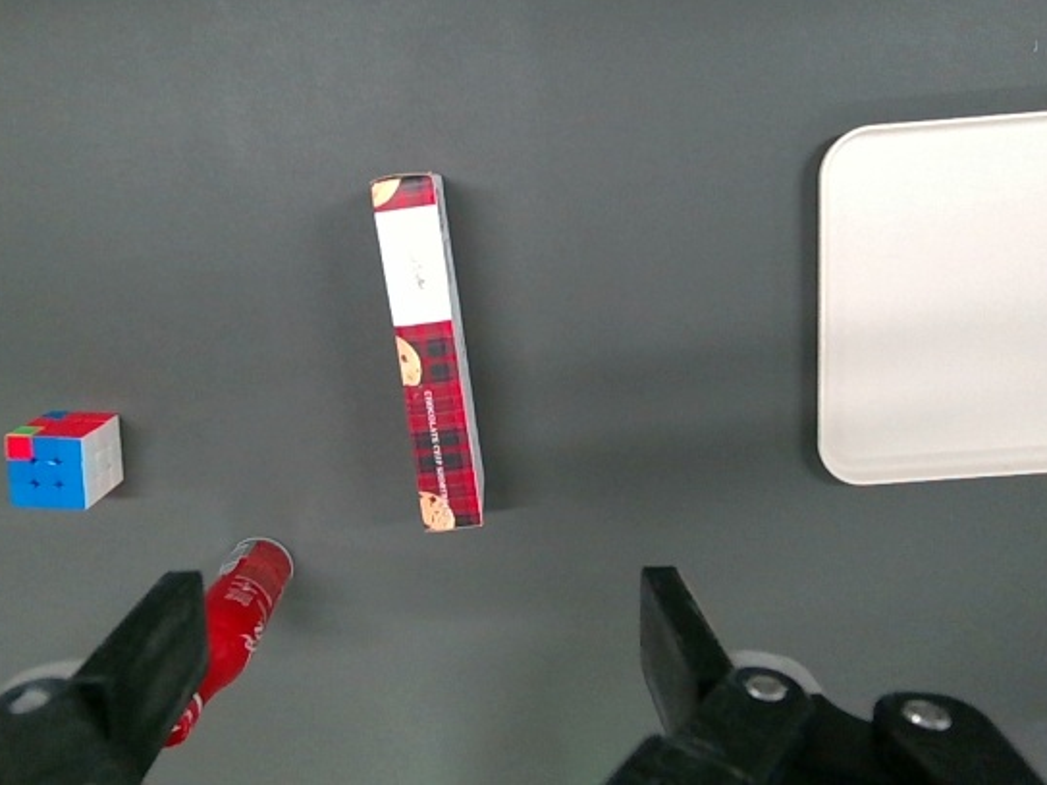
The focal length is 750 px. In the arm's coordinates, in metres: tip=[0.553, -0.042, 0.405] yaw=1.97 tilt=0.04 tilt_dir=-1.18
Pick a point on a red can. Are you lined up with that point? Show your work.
Red can: pixel (240, 618)
Going straight down, the gripper lands at: (471, 315)
Offset right in the image ≈ -0.150 m
Offset up in the image ≈ -0.184 m
Image right, in the arm's axes = (cos(yaw), sin(yaw)) = (cos(1.97), sin(1.97)) = (-0.389, 0.921)
Image up, in the arm's axes = (-sin(yaw), cos(yaw)) = (-0.921, -0.389)
Move = offset right × image right + offset up × image up = -0.150 × (-0.389, 0.921) + (-0.184) × (-0.921, -0.389) = (0.228, -0.067) m
Goal = tip + move = (0.553, -0.042) + (0.228, -0.067) = (0.781, -0.109) m
Length of the move = √(0.228² + (-0.067)²) = 0.238 m
Lined up (within 0.02 m)? 0.238 ≥ 0.02, so no
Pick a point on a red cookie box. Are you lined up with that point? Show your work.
Red cookie box: pixel (430, 351)
Going straight down, the gripper lands at: (471, 315)
Offset right in the image ≈ -0.023 m
Offset up in the image ≈ -0.012 m
Image right, in the arm's axes = (cos(yaw), sin(yaw)) = (cos(1.97), sin(1.97)) = (-0.389, 0.921)
Image up, in the arm's axes = (-sin(yaw), cos(yaw)) = (-0.921, -0.389)
Move = offset right × image right + offset up × image up = -0.023 × (-0.389, 0.921) + (-0.012) × (-0.921, -0.389) = (0.020, -0.017) m
Goal = tip + move = (0.553, -0.042) + (0.020, -0.017) = (0.573, -0.059) m
Length of the move = √(0.020² + (-0.017)²) = 0.026 m
Lined up (within 0.02 m)? 0.026 ≥ 0.02, so no
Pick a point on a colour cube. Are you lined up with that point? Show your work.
Colour cube: pixel (64, 460)
Going straight down, the gripper lands at: (471, 315)
Offset right in the image ≈ -0.284 m
Offset up in the image ≈ -0.091 m
Image right, in the arm's axes = (cos(yaw), sin(yaw)) = (cos(1.97), sin(1.97)) = (-0.389, 0.921)
Image up, in the arm's axes = (-sin(yaw), cos(yaw)) = (-0.921, -0.389)
Move = offset right × image right + offset up × image up = -0.284 × (-0.389, 0.921) + (-0.091) × (-0.921, -0.389) = (0.194, -0.226) m
Goal = tip + move = (0.553, -0.042) + (0.194, -0.226) = (0.747, -0.268) m
Length of the move = √(0.194² + (-0.226)²) = 0.298 m
Lined up (within 0.02 m)? 0.298 ≥ 0.02, so no
